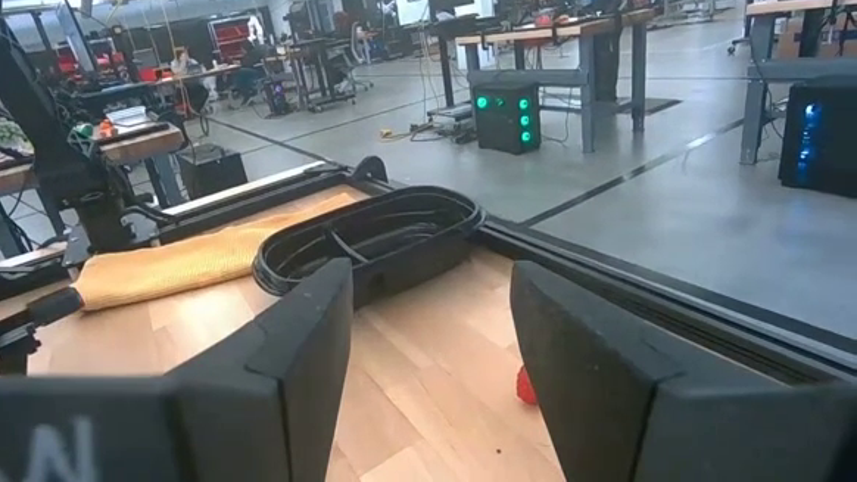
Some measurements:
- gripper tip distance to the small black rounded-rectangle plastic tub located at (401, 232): 0.444 meters.
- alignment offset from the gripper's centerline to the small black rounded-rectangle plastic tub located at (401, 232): 0.008 meters right / 0.158 meters down.
